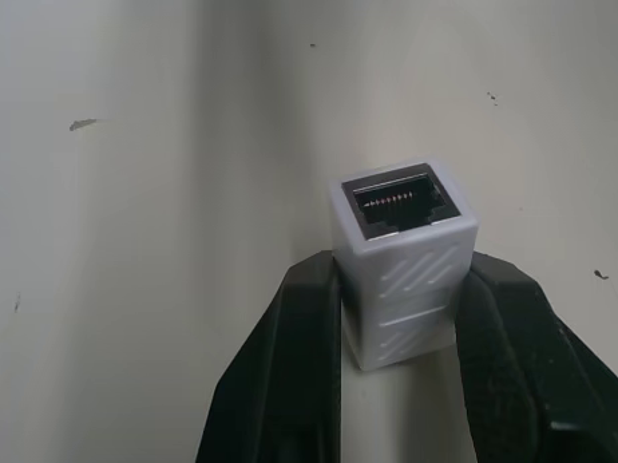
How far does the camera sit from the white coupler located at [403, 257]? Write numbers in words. eight centimetres
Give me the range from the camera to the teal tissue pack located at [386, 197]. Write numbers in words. not in frame
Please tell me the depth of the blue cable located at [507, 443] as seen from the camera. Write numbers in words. no blue cable visible
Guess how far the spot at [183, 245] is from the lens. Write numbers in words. eleven centimetres
